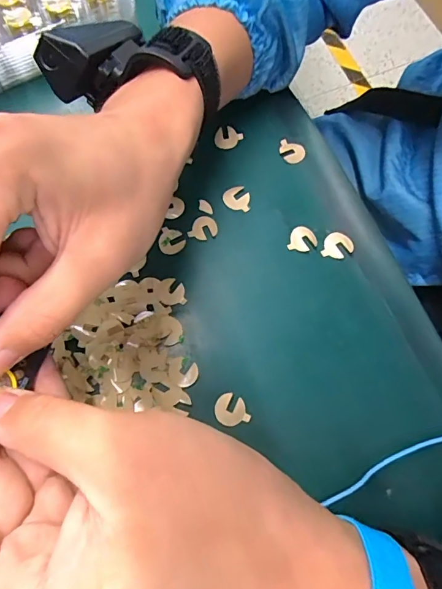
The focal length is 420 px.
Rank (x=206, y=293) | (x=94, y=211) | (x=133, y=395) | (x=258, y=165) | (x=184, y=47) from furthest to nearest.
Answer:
(x=258, y=165)
(x=206, y=293)
(x=133, y=395)
(x=184, y=47)
(x=94, y=211)

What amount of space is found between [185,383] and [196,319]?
40 mm

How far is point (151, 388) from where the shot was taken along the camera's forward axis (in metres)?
0.25

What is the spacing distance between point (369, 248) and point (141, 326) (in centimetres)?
15.6

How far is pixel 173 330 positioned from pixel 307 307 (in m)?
0.09

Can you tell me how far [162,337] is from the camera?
257mm

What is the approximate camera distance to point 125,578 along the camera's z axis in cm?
12.0

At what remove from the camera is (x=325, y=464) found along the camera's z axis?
0.24 metres

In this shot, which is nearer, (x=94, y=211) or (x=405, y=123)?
(x=94, y=211)

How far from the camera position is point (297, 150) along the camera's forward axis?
30.1 centimetres

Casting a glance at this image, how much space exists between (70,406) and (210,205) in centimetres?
18.1

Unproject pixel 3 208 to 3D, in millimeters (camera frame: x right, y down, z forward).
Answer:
(-71, -28, 129)

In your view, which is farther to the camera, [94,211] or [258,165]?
[258,165]

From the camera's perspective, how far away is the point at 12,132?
12.6 centimetres

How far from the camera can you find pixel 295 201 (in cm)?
29.1

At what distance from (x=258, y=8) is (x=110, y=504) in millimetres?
265

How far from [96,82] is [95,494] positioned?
0.675 ft

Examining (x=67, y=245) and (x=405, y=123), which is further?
(x=405, y=123)

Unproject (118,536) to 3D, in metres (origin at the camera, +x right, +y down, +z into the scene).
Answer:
(-0.030, 0.070, 0.125)

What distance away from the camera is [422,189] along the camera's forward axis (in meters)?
0.41

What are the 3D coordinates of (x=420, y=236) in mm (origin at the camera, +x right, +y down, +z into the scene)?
(173, -52, 393)

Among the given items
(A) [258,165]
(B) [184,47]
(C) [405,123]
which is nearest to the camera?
(B) [184,47]

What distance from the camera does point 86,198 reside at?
149 mm
